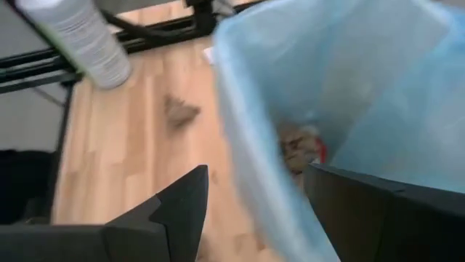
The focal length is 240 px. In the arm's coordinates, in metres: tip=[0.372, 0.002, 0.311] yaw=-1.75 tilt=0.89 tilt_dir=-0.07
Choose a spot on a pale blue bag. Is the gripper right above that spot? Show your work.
Pale blue bag: at (346, 65)
Where the gripper would land: (259, 196)
Error right in the image ≈ 0.110 m
Error up in the image ≈ 0.168 m
Image right, in the arm's axes = (cos(yaw), sin(yaw)) = (cos(-1.75), sin(-1.75)) = (-0.178, -0.984)
Image up, in the arm's axes = (-sin(yaw), cos(yaw)) = (0.984, -0.178)
Move = error right · image right + error up · image up = 0.110 · (-0.178, -0.984) + 0.168 · (0.984, -0.178) = (0.146, -0.138) m
Target = tip + move = (0.372, 0.002) + (0.146, -0.138) = (0.518, -0.136) m
Length of the move = √(0.146² + (-0.138)²) = 0.201 m
Lined up (within 0.02 m)? 0.201 ≥ 0.02, so no
